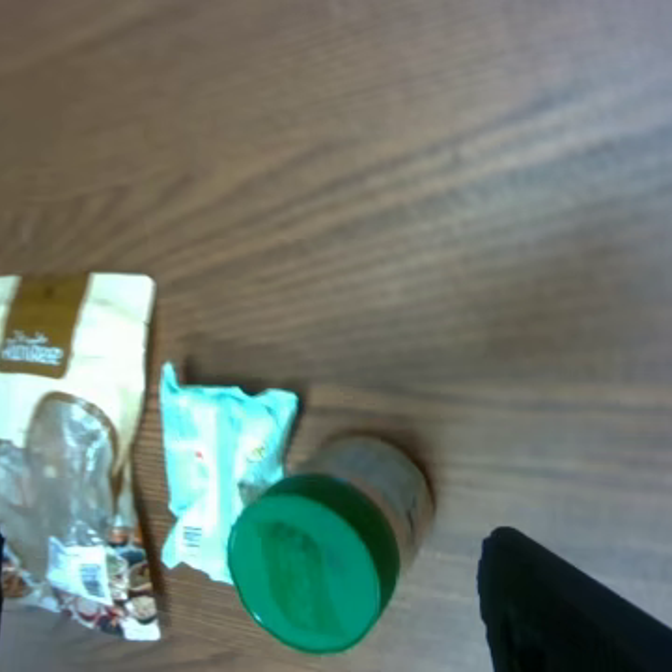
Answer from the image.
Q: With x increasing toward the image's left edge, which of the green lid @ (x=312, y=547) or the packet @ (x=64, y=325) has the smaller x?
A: the green lid
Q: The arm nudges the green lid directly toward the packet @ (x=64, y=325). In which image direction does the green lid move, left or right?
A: left
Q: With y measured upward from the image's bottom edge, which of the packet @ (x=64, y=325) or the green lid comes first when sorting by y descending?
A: the packet
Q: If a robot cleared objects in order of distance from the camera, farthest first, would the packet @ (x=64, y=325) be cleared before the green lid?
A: yes
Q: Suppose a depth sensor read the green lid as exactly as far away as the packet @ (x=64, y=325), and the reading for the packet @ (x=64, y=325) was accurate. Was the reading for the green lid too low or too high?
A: too high
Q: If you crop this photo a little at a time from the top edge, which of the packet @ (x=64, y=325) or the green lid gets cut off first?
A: the packet
